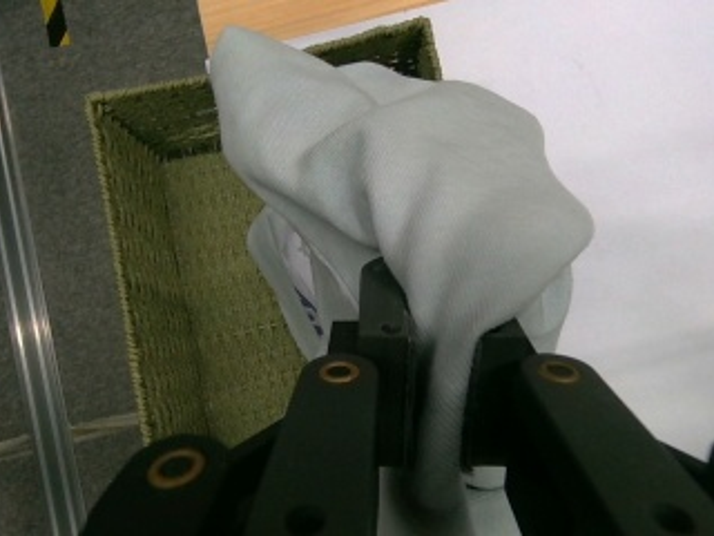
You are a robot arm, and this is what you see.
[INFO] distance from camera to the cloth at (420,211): 0.092 m.
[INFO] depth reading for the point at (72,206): 1.168 m.
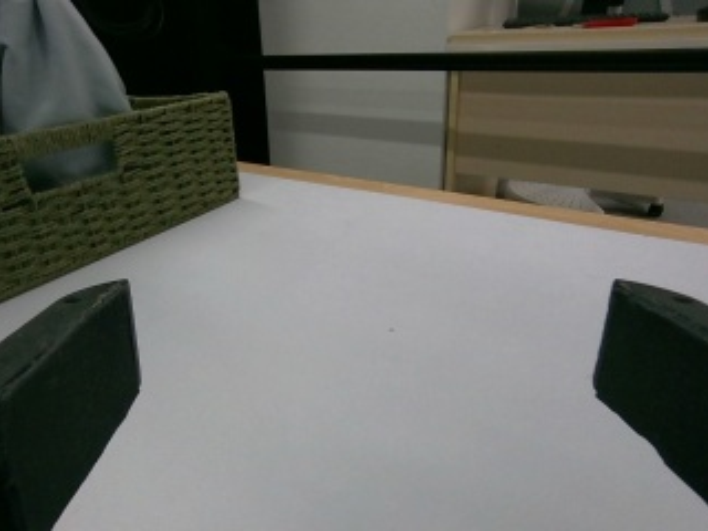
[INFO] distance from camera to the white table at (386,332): 0.314 m.
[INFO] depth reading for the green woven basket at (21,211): 0.357 m.
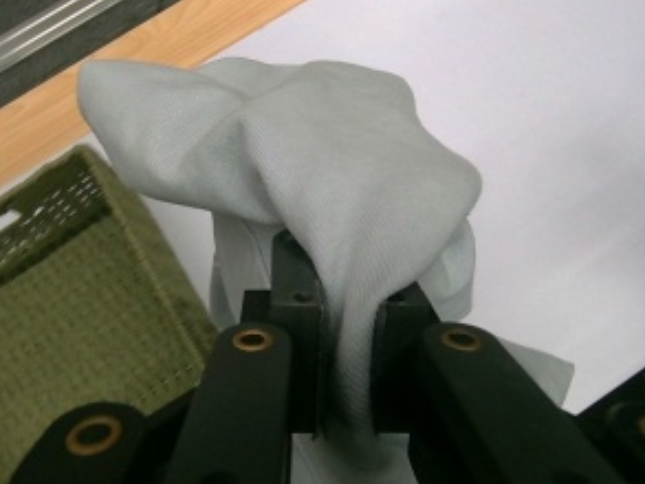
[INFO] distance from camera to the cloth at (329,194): 0.092 m.
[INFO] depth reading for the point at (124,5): 1.222 m.
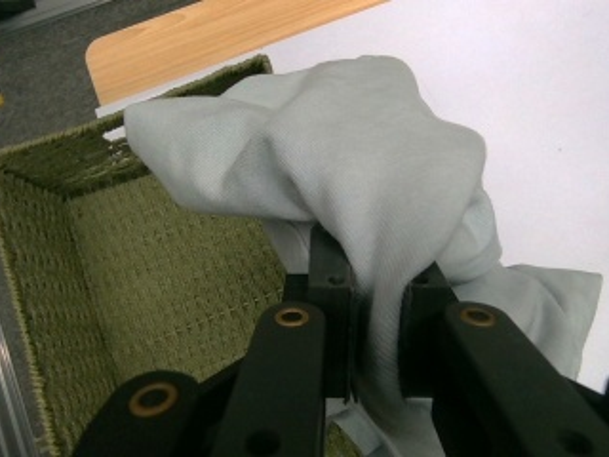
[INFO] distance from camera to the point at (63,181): 0.426 m.
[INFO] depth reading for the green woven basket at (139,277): 0.437 m.
